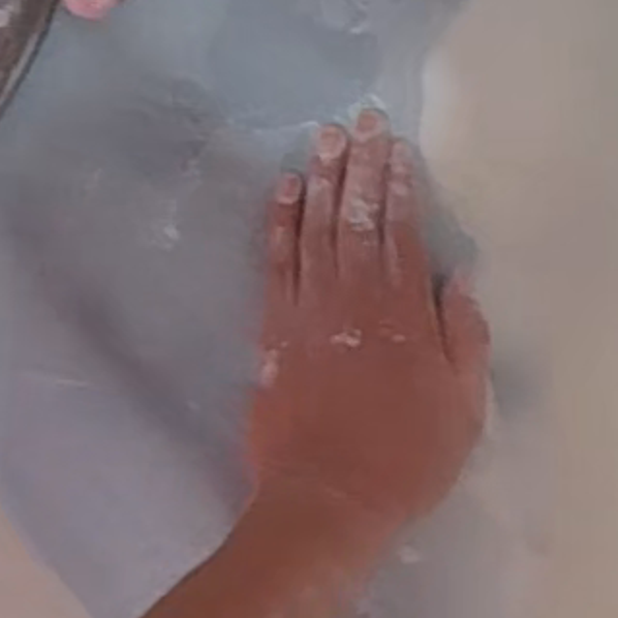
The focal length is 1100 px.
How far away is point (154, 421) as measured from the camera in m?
0.560

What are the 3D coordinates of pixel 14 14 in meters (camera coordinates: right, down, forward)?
(-0.146, -0.147, 0.551)

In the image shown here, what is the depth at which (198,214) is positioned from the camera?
557 millimetres

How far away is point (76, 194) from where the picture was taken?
1.852ft

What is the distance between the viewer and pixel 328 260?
51.1cm

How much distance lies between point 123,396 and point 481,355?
0.589 ft

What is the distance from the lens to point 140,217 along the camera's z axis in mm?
561

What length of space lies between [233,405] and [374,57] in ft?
0.607

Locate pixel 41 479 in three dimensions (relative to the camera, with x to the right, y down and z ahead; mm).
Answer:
(-128, 81, 566)

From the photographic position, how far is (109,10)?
55.2 centimetres

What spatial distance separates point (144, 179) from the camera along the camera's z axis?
0.559 meters

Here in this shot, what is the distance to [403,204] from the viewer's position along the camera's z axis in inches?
20.16

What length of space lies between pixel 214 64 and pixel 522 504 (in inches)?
10.39

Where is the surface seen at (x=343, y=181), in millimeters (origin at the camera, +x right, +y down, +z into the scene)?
(16, -61, 518)

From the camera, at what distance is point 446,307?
0.511m

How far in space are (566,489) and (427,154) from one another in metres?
0.174
